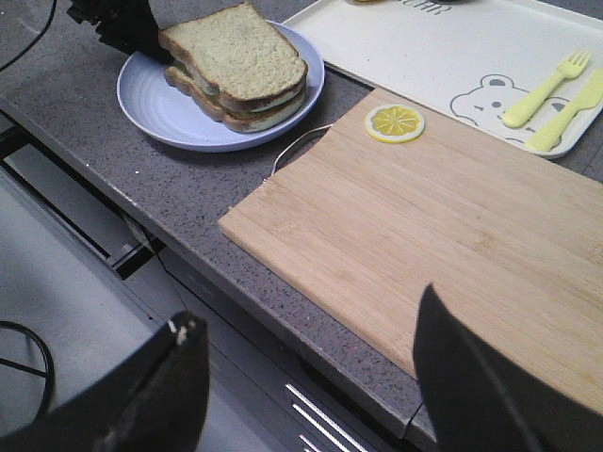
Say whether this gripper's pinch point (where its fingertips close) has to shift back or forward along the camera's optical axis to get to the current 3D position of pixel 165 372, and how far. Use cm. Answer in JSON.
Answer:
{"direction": "back", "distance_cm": 3.0}

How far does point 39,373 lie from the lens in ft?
4.057

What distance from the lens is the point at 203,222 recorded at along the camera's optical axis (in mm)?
422

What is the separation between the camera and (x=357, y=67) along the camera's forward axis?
55.4 cm

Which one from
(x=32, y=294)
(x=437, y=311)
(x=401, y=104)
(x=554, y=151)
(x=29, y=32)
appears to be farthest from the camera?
(x=32, y=294)

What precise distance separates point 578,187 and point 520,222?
6.7 centimetres

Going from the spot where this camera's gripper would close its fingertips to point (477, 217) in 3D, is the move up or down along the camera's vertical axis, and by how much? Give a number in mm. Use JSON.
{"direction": "up", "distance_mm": 30}

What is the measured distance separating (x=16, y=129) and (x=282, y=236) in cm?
45.4

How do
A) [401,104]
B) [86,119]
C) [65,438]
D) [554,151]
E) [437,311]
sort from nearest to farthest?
[65,438] → [437,311] → [554,151] → [401,104] → [86,119]

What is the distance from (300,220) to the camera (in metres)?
0.397

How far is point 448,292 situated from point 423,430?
0.319 feet

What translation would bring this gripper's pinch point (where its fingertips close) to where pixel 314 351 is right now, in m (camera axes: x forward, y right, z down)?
(0.225, 0.009, 0.068)

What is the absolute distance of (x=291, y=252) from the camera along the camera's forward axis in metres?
0.376

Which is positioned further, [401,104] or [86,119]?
[86,119]

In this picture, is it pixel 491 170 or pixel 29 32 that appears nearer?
pixel 491 170

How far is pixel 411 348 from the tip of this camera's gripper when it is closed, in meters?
0.224

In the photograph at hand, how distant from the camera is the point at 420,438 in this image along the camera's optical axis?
0.307 meters

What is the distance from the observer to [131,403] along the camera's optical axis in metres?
0.074

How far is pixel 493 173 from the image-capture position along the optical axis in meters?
0.414

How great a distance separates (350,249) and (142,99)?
0.309 metres

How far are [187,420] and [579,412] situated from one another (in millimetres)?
74

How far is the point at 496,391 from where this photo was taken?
0.075 m

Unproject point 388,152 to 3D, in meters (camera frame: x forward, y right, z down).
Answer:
(0.441, 0.086, -0.060)

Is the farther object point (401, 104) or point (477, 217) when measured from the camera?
point (401, 104)

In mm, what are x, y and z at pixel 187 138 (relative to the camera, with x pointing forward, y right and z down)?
(491, -117, -81)

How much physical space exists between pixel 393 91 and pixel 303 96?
9.8 centimetres

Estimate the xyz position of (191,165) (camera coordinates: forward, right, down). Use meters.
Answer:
(0.472, -0.109, -0.051)
